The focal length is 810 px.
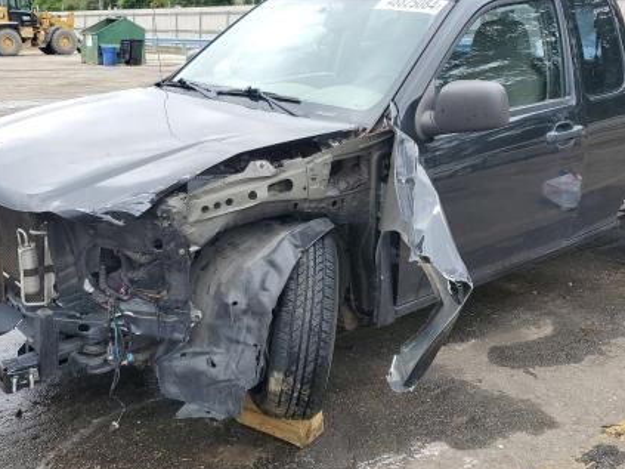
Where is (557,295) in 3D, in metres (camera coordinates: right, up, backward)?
(1.61, -0.40, -5.32)

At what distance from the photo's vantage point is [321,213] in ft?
11.1

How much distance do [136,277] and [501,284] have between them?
10.2 ft

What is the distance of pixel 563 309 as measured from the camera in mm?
5053

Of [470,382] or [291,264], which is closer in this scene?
[291,264]

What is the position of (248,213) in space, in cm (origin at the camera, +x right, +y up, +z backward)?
(-25, 8, -317)

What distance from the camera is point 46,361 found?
2923mm

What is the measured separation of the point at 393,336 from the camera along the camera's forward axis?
459 cm

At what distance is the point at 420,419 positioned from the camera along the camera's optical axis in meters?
3.68

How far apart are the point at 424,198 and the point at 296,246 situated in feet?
1.80

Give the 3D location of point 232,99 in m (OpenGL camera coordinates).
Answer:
(-0.39, 0.65, -3.96)

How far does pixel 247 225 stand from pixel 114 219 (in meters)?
0.66

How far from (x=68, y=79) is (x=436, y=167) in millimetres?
20439

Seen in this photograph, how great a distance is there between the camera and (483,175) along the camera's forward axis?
3.96 meters

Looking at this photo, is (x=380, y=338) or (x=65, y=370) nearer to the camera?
(x=65, y=370)

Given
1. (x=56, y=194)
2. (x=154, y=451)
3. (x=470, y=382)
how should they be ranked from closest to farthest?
(x=56, y=194) → (x=154, y=451) → (x=470, y=382)

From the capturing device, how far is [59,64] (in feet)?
95.6

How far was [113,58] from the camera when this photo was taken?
28858mm

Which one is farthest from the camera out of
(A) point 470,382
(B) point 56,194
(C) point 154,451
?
(A) point 470,382

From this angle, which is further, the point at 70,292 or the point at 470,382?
the point at 470,382

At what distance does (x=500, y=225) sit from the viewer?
416 centimetres

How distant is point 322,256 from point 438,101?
850mm

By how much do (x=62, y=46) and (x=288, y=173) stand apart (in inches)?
1336
